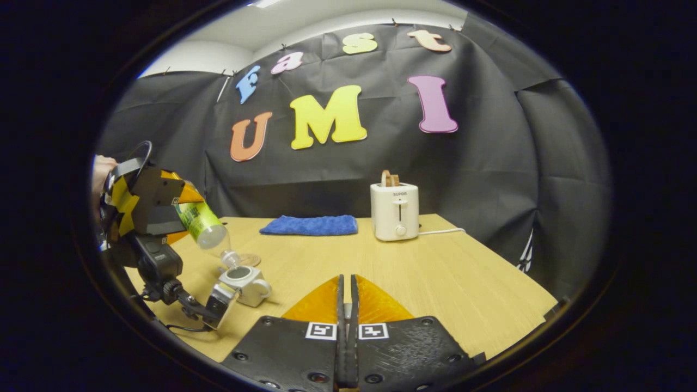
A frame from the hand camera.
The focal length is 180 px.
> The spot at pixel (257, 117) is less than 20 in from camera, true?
No.
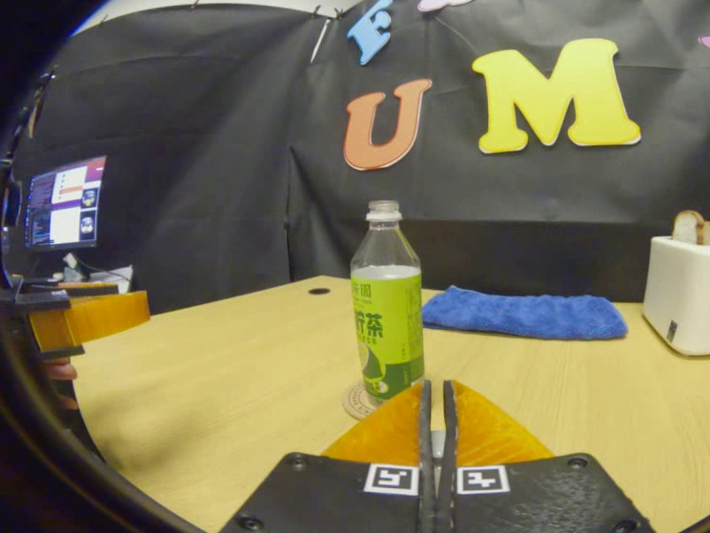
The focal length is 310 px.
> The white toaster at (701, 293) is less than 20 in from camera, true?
Yes.
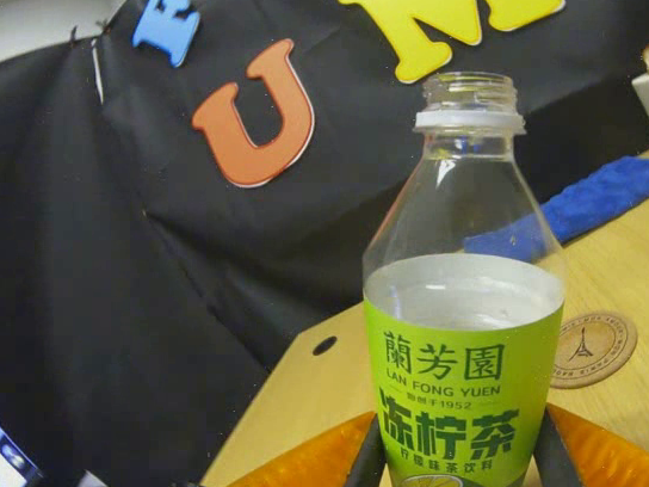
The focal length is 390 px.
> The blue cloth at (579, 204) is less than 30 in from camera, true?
Yes.
